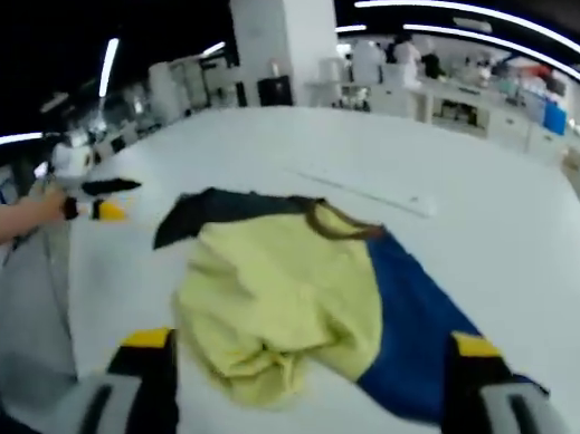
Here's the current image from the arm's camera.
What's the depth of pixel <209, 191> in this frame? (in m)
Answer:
0.493m
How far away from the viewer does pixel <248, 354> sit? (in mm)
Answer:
187mm
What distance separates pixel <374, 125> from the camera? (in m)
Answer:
0.757m
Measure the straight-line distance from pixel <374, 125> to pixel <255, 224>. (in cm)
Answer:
62.4cm
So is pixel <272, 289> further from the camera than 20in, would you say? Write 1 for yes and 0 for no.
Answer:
0
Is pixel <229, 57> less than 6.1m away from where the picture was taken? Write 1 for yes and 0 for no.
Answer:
1
